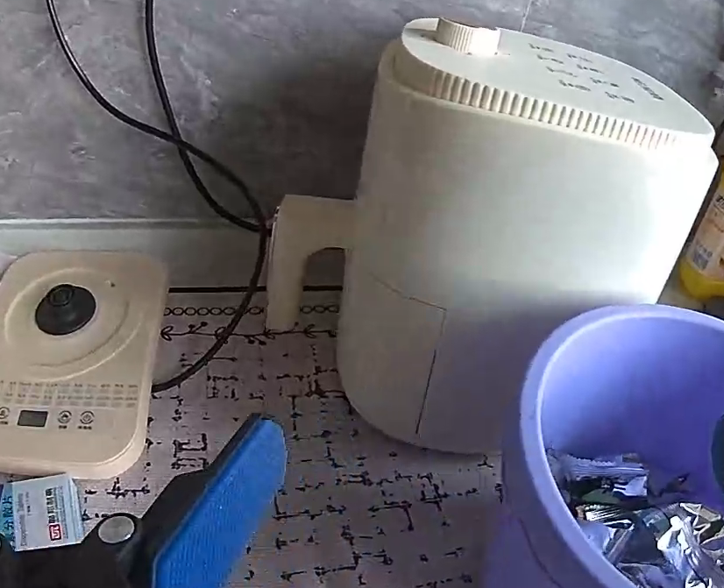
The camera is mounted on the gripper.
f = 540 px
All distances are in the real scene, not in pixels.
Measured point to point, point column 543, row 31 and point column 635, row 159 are 245 millimetres apart.
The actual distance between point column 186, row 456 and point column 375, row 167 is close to 231 millimetres.
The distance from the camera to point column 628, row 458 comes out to 289 millimetres.
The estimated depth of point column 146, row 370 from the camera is 370 millimetres.
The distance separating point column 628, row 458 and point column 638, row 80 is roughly 250 millimetres.
